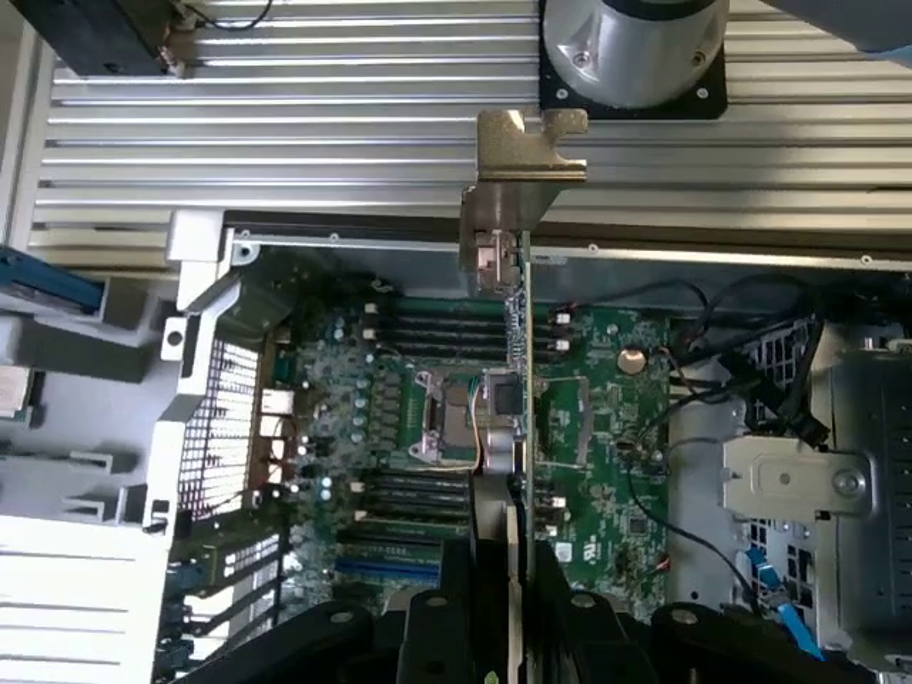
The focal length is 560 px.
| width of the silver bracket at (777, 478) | 4.7 centimeters. |
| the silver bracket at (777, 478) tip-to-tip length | 8.4 centimeters. |
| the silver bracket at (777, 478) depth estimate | 33.2 centimeters. |
